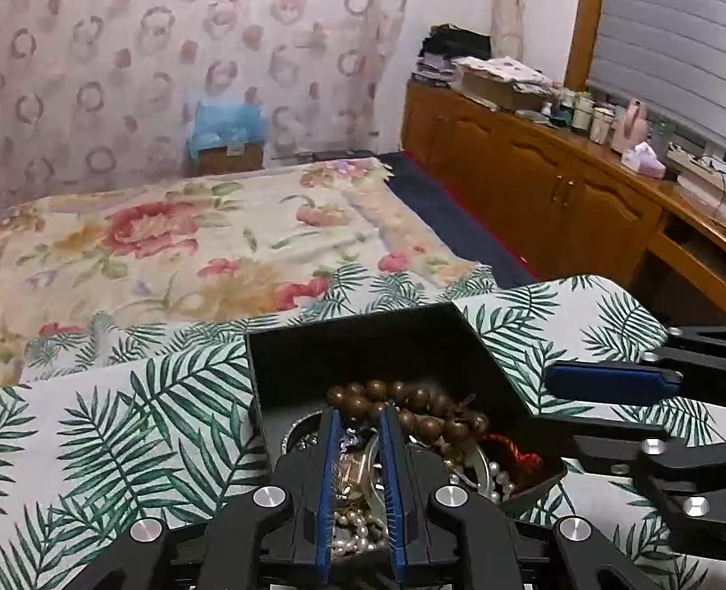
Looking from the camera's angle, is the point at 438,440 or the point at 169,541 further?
the point at 438,440

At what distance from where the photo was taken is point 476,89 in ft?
5.307

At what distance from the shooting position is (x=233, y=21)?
4.846 ft

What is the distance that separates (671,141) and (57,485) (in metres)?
1.915

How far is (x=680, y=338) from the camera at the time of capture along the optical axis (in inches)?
5.66

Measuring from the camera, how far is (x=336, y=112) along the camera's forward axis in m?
1.931

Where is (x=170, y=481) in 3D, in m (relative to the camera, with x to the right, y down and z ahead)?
(-0.108, 0.103, 0.189)

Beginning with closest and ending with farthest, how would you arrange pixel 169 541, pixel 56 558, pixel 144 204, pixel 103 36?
pixel 169 541, pixel 56 558, pixel 144 204, pixel 103 36

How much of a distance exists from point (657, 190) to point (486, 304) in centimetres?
111.3

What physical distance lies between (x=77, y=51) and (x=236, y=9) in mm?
753

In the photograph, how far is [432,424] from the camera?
0.198m

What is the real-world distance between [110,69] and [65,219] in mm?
927

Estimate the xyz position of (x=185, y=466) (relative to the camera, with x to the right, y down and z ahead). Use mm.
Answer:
(-102, 96, 199)

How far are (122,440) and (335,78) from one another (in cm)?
200.9

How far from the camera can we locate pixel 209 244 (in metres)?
0.906

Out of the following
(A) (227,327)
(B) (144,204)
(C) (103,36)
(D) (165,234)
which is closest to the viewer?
(A) (227,327)

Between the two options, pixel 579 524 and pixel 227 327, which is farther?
pixel 227 327

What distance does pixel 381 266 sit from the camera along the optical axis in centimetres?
88.4

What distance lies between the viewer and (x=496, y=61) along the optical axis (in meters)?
1.578

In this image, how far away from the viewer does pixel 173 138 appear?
1673 mm

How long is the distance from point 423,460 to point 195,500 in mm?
154

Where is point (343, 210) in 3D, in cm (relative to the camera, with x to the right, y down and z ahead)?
(-5.4, -23.6, 110.1)

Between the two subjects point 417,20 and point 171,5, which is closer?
point 171,5
